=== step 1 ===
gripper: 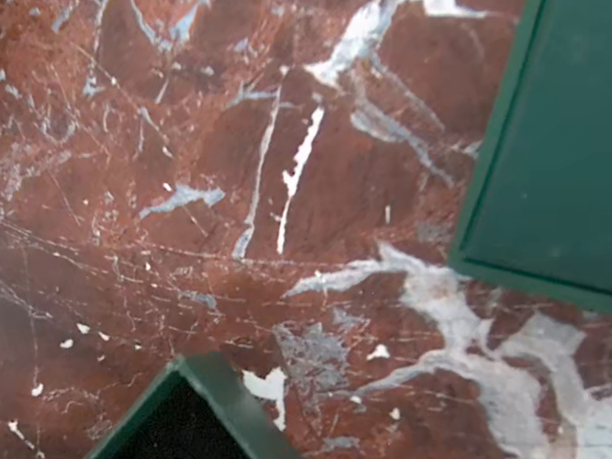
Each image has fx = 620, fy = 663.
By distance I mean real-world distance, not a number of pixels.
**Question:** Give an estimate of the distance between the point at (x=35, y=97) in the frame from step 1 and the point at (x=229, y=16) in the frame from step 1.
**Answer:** about 2.1 inches

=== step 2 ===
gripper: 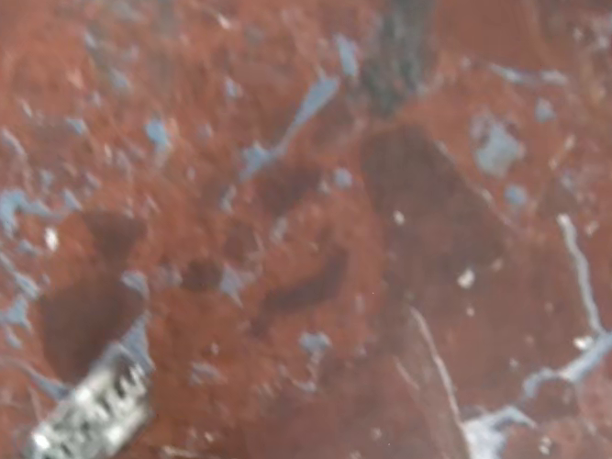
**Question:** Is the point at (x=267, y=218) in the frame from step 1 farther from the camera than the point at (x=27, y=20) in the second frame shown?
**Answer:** yes

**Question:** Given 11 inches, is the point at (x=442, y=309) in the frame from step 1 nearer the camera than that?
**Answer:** yes

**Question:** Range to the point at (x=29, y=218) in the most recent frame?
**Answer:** about 3.6 inches

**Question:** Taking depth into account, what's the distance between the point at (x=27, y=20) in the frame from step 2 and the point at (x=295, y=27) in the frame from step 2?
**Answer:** about 1.6 inches

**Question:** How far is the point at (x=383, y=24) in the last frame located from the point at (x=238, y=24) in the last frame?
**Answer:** about 0.9 inches

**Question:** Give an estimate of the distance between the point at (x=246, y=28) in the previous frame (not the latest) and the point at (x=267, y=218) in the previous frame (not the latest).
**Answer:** about 1.7 inches

